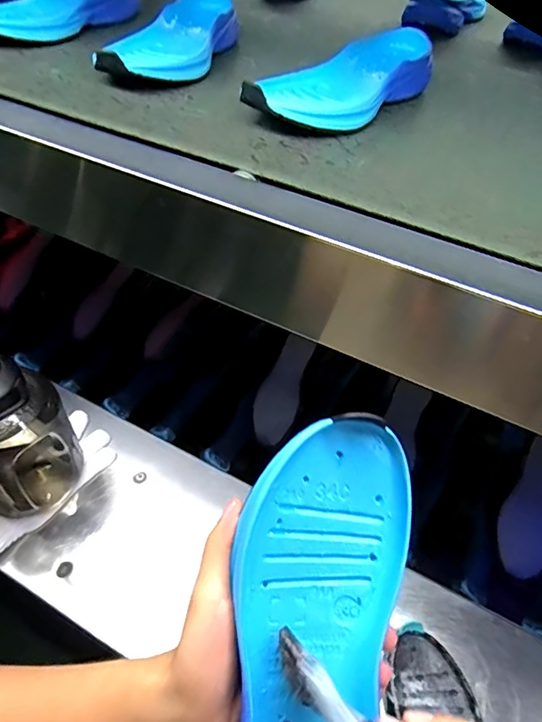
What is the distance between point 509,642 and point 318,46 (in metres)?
0.731

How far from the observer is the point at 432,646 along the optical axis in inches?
20.21

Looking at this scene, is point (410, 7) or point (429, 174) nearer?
point (429, 174)

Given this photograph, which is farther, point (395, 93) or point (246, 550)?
point (395, 93)

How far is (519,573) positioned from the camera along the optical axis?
626 mm

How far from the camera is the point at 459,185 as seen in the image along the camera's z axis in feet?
1.288

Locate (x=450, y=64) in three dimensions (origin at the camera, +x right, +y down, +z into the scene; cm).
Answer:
(20.9, -34.4, 57.2)

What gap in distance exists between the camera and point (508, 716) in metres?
0.499

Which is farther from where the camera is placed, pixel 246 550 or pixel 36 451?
pixel 36 451

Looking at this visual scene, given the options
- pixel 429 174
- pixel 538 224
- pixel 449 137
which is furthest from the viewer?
pixel 449 137

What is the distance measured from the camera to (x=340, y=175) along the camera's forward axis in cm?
39.5

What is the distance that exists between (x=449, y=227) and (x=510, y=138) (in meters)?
0.185

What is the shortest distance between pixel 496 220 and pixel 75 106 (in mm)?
382

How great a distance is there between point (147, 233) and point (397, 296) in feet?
1.071

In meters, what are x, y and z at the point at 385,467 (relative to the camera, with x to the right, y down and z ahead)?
(0.063, 0.058, 0.269)

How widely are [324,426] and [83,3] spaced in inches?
23.84

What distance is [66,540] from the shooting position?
0.611 metres

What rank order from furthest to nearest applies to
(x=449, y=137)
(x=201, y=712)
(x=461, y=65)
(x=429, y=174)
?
(x=461, y=65) → (x=449, y=137) → (x=429, y=174) → (x=201, y=712)

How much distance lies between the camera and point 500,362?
503 millimetres

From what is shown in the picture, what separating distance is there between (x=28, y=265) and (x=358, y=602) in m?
0.867

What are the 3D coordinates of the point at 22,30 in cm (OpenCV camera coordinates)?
(-26.8, -35.7, 53.2)

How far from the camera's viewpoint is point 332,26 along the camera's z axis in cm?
65.8

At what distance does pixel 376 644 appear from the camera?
255 millimetres
